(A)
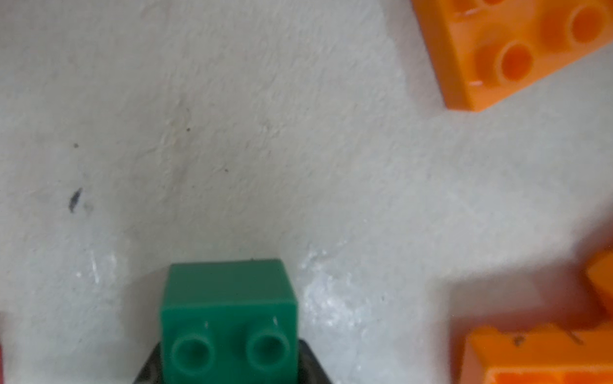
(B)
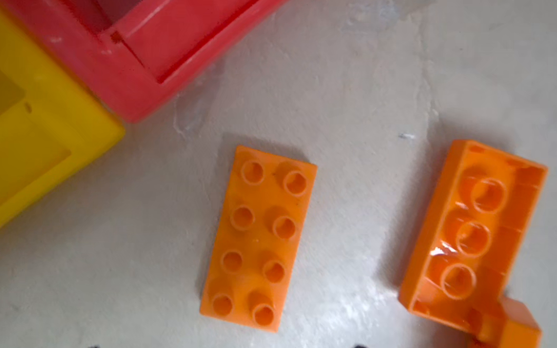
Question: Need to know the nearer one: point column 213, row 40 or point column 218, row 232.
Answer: point column 213, row 40

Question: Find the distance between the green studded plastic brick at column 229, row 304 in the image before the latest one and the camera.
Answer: 2.9 inches

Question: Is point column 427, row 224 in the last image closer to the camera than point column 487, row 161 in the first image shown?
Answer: no

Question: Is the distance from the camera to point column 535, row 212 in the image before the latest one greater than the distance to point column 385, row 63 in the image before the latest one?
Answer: yes

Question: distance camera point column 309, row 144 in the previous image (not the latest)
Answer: 3.5 inches

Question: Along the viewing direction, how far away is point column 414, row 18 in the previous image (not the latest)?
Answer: 3.4 inches

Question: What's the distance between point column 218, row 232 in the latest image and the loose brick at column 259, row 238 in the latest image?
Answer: 0.6 inches

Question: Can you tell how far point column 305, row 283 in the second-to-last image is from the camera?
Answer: 3.9 inches

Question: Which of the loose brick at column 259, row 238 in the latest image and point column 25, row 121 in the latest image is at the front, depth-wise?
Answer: point column 25, row 121 in the latest image

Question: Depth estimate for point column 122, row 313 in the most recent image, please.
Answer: 5.6 inches

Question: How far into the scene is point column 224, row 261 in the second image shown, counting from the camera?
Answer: 5.2 inches

